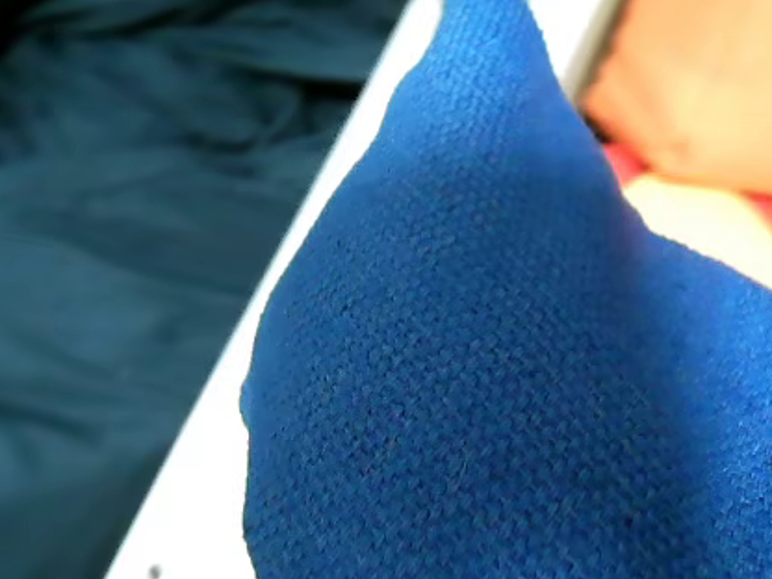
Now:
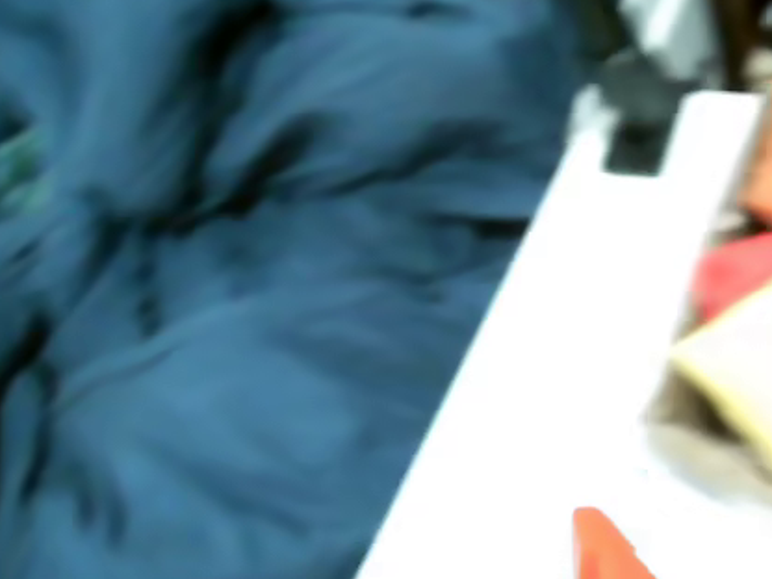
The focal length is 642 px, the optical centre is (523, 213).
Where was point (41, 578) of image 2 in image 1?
out of view
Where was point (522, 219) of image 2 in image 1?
[357, 82]
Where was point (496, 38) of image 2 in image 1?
out of view
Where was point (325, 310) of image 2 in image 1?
[108, 183]
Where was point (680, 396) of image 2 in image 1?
hidden
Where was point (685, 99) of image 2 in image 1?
out of view
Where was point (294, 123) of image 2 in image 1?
out of view
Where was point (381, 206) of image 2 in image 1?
[177, 57]
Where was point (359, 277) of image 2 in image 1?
[151, 143]
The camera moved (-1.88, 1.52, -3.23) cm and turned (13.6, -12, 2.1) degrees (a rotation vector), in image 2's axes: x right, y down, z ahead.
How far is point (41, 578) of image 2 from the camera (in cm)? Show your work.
In image 1: out of view, so can't triangulate
Estimated depth ≈ 35.9 cm
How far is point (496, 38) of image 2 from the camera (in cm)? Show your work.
In image 1: out of view, so can't triangulate
Estimated depth ≈ 50.1 cm
